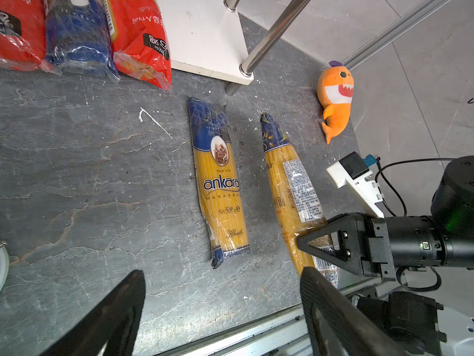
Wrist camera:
Input: Tell me the actual length of the pasta pack at (217, 178).
Options: 0.49 m | 0.26 m | 0.14 m | 0.07 m
Output: 0.26 m
Input: Which sits closer to the camera, the pasta pack at (217, 178) or the orange plush shark, in this frame?
Options: the pasta pack | the orange plush shark
Output: the pasta pack
Input: Not the length, the width: how wide is the pasta pack at (217, 178)?
Options: 0.01 m | 0.02 m | 0.04 m | 0.07 m
Output: 0.07 m
